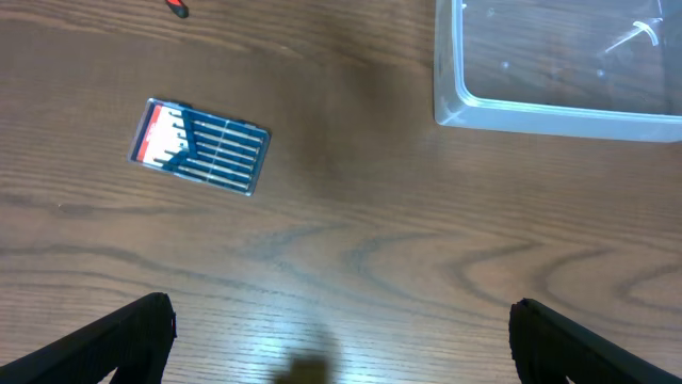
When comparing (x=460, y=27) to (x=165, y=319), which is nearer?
(x=165, y=319)

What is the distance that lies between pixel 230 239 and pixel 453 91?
0.261 meters

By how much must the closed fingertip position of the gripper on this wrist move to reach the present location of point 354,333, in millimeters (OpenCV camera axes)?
(12, 110, 258)

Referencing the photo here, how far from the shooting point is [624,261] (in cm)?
38.6

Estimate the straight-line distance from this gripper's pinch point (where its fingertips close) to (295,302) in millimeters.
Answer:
274

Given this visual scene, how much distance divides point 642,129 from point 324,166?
324 mm

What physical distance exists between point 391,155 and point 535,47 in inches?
8.76

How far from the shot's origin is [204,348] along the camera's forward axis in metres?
0.341

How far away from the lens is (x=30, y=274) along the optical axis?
337mm

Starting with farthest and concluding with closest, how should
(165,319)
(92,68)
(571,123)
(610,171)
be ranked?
(610,171), (92,68), (571,123), (165,319)

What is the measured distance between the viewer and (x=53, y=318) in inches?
13.14

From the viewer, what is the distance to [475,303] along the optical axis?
367 millimetres

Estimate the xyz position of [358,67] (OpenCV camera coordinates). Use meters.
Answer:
(0.017, -0.140, 0.390)

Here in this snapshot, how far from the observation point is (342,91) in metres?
0.385

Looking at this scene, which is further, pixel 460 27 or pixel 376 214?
pixel 376 214

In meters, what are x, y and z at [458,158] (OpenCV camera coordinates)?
(0.128, -0.038, 0.386)

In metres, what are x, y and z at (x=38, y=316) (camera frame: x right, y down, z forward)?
(-0.296, 0.120, 0.333)

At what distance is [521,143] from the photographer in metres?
0.394

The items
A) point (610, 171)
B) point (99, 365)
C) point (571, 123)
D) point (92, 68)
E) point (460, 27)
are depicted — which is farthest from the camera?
point (610, 171)

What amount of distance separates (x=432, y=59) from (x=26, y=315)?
497 mm

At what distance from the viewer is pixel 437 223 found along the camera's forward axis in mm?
375

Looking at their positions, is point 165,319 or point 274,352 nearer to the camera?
point 165,319

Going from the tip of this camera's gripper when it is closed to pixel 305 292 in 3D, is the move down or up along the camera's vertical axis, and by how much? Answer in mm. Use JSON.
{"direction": "down", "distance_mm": 69}

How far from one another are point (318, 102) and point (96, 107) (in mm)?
234

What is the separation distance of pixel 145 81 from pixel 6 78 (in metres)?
0.139

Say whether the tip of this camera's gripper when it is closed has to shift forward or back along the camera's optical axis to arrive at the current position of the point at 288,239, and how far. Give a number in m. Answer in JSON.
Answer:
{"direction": "forward", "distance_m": 0.265}

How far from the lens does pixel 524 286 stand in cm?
37.3
